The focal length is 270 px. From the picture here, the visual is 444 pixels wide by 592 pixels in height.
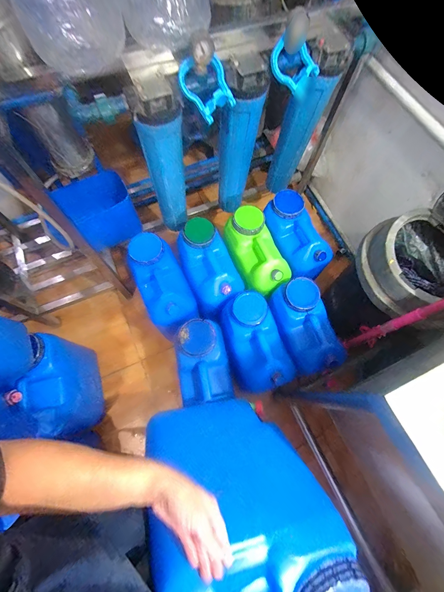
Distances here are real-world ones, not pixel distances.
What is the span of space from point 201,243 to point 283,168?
1.610ft

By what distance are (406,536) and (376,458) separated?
0.568 m

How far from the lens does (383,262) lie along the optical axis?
80.4 centimetres

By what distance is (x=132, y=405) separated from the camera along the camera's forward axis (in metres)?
1.227

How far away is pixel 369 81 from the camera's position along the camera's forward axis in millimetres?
1055

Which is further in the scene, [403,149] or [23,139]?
[403,149]

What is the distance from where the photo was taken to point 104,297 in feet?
4.415

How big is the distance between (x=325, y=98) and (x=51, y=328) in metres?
1.472

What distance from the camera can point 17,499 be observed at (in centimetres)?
30.6

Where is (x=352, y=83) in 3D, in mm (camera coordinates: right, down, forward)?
(485, -790, 994)

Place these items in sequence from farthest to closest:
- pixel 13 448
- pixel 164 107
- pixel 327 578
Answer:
pixel 164 107 > pixel 327 578 > pixel 13 448

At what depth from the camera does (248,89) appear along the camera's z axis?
712mm

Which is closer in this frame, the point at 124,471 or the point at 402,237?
the point at 124,471

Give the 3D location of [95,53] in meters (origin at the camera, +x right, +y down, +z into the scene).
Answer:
(-0.282, -0.541, 0.596)

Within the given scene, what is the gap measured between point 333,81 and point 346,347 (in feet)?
2.907

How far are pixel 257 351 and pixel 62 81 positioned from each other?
0.893 metres

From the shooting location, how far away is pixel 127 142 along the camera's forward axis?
160.9 centimetres

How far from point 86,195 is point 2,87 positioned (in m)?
0.549

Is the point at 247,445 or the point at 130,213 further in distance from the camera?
the point at 130,213

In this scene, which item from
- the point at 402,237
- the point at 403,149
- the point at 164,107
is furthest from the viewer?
the point at 403,149

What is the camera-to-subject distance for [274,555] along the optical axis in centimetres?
43.0

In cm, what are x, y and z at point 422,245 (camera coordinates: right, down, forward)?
(71.0, -17.8, 94.7)

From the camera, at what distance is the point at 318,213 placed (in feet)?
5.396
